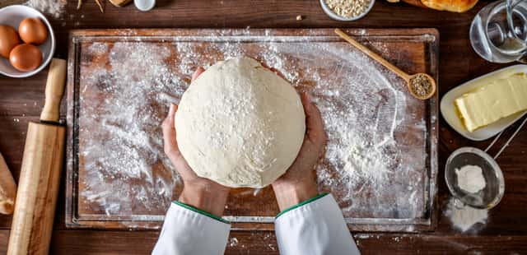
- Along the viewing direction, how far away is the wooden spoon?
- 818 mm.
- Guess how far the ball of dough is from the lens.
- 652 mm.
- How far does the camera sit from the brown egg @ x=25, y=57?
- 803 mm.
- From where this photo was taken, how far away is the wooden cutting board?
- 833 mm.
